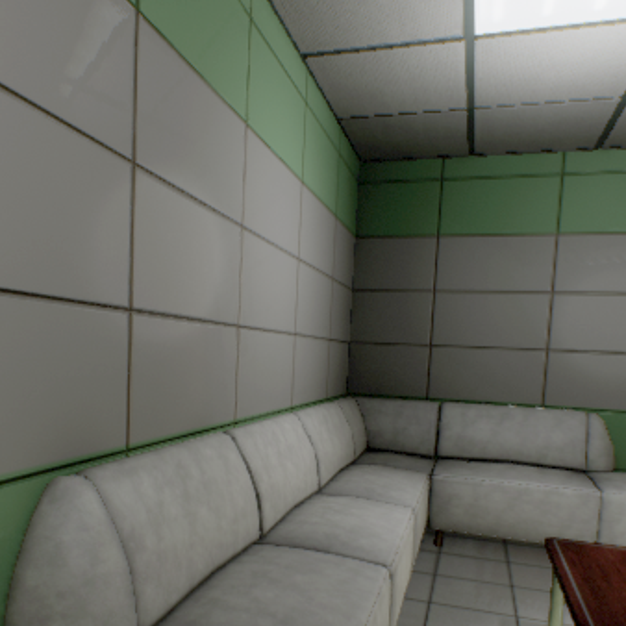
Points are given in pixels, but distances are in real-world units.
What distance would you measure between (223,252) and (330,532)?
4.68 feet

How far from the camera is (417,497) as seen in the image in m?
3.75

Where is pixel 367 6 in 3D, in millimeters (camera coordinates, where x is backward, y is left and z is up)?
(-3397, -270, 1549)

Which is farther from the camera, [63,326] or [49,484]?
[63,326]

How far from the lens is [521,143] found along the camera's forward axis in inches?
207

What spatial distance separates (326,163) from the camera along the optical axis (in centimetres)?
470

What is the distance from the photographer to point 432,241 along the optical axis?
18.6ft

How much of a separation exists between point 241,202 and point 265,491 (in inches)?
56.5

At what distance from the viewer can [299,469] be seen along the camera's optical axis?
3245 millimetres

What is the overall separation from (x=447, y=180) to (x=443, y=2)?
7.96ft

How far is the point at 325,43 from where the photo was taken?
149 inches

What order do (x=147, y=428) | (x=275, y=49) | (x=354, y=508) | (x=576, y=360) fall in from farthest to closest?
(x=576, y=360) > (x=275, y=49) > (x=354, y=508) > (x=147, y=428)

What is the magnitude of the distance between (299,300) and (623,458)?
3.21 metres

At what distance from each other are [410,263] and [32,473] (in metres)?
4.53

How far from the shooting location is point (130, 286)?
2085 millimetres

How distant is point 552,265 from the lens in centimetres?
538

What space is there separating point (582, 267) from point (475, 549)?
8.43 feet

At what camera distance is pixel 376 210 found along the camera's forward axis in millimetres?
5826

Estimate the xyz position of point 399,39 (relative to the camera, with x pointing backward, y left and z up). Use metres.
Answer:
(-3.72, -0.48, 1.52)

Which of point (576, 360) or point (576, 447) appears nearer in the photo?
point (576, 447)

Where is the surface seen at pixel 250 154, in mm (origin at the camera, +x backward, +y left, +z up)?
(-3188, 327, 778)

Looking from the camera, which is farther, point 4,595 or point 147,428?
point 147,428

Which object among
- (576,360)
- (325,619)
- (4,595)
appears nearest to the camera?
(4,595)
